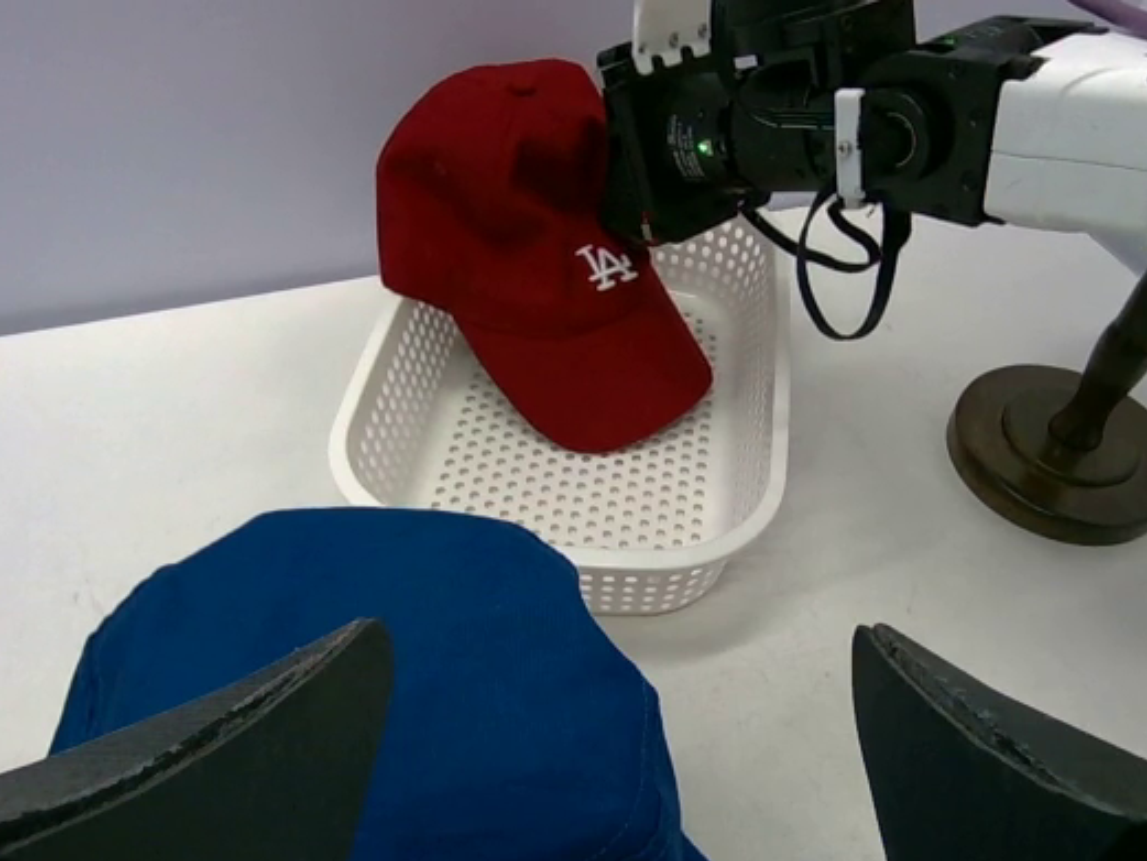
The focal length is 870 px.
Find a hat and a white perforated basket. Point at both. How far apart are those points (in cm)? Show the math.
Hat: at (494, 164), depth: about 48.6 cm
White perforated basket: at (650, 518), depth: about 53.6 cm
Gap across the image: about 21.7 cm
Depth gap = 53.6 - 48.6 = 5.0 cm
Total distance = sqrt(gap across the image^2 + depth gap^2) = sqrt(21.7^2 + 5.0^2) = 22.3 cm
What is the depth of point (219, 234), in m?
0.61
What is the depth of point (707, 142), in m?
0.41
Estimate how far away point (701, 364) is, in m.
0.59
